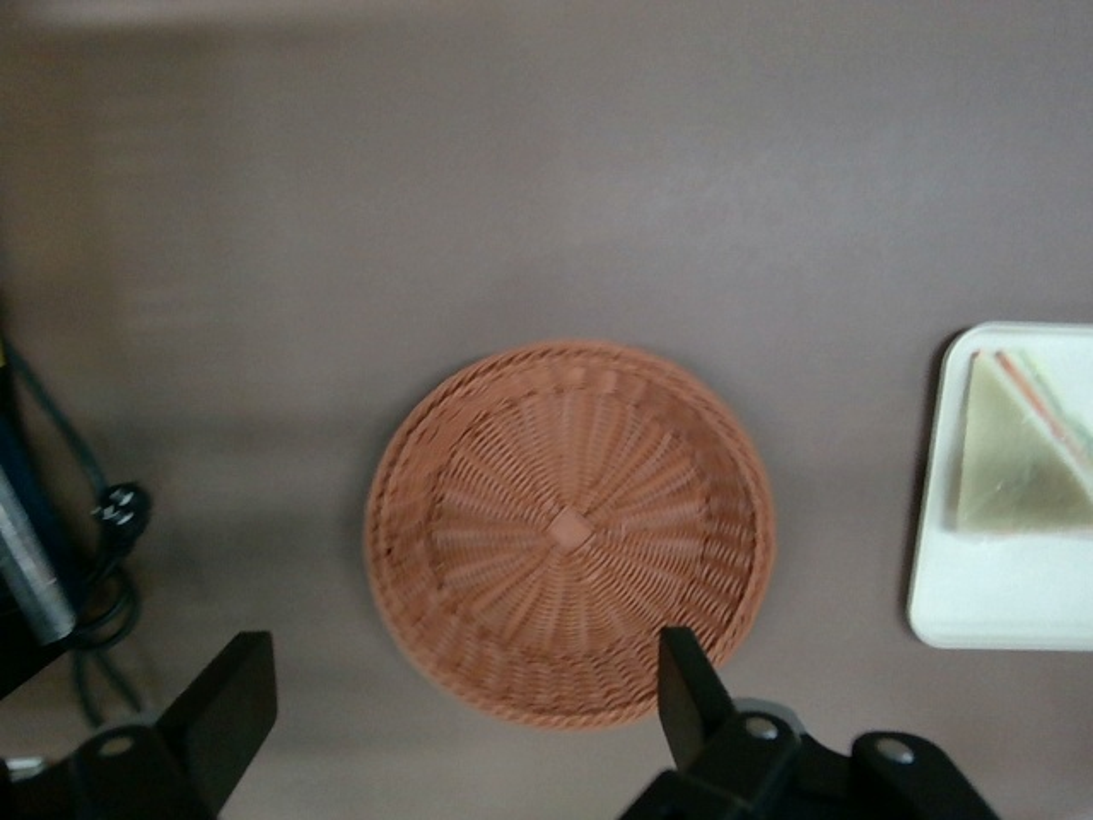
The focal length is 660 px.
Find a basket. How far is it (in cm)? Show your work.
Pixel: (571, 499)
Opposite edges: (402, 645), (733, 419)
Apparent size = √((733 − 402)² + (645 − 419)²) = 401 px
Physical size ≈ 29.2 cm
Distance from the camera = focal length × physical size / apparent size = 660 × 29.2 / 401 = 48.1 cm
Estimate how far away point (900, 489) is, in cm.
53.4
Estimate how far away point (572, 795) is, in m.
0.577
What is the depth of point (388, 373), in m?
0.507
